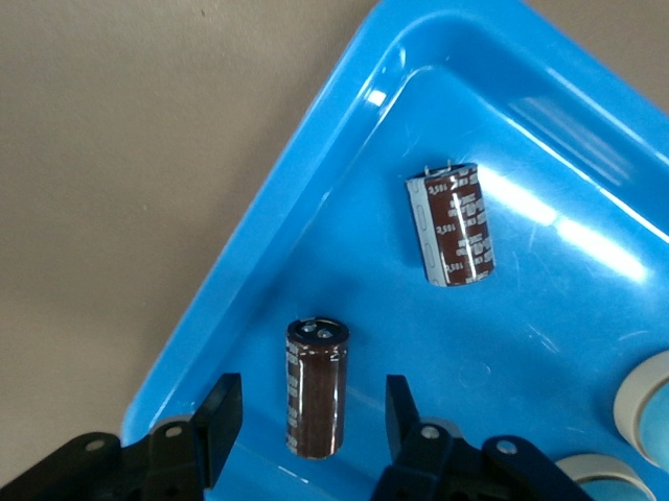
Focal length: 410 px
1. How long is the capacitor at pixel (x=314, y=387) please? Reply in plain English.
Around 63 mm, longest side.
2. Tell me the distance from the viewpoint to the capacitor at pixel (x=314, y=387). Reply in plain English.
174 mm, roughly.
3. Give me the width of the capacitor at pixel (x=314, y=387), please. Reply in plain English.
Looks like 26 mm.
